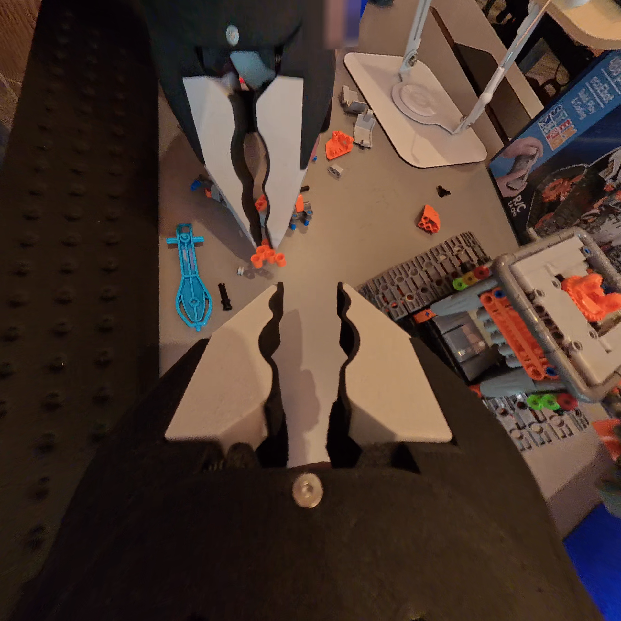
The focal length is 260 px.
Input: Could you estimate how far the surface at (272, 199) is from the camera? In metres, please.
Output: 0.168m
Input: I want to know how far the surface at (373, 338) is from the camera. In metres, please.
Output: 0.093m
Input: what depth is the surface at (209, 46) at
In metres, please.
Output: 0.123m
